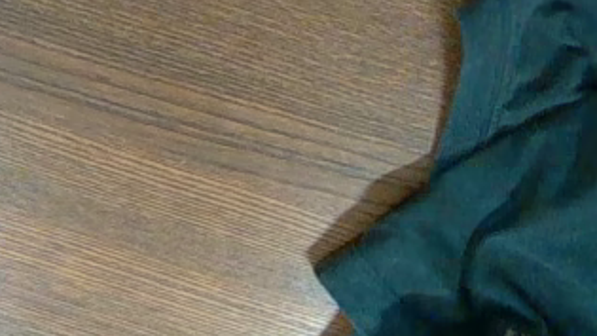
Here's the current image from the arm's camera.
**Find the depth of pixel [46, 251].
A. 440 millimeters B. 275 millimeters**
B

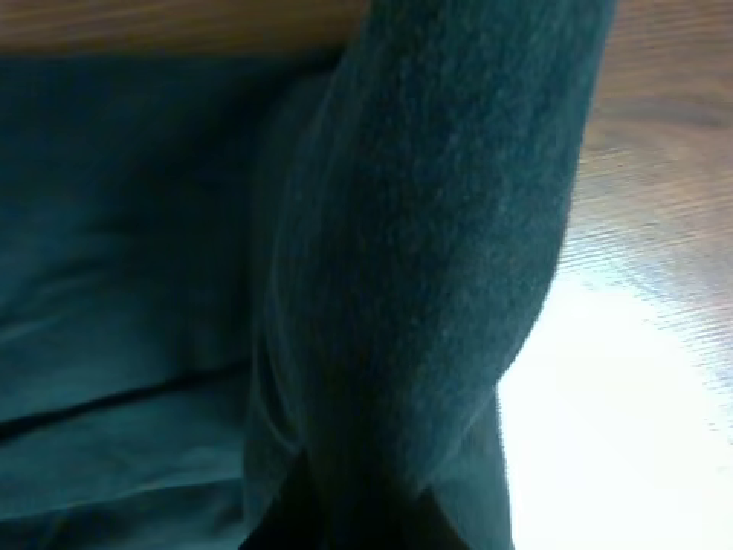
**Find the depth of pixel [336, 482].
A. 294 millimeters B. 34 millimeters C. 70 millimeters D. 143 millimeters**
C

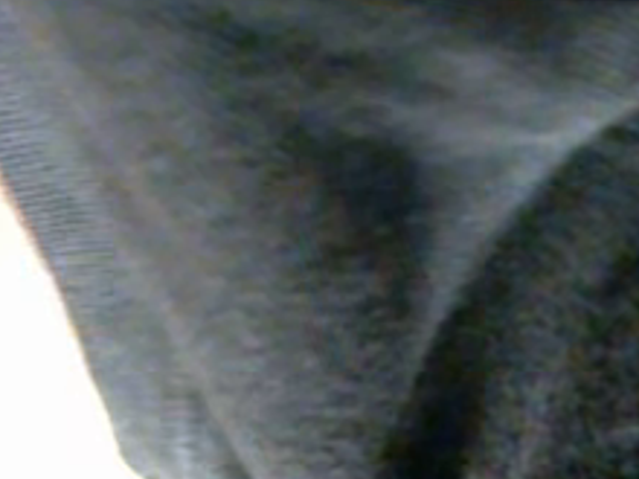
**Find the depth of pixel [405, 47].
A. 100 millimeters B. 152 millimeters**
A

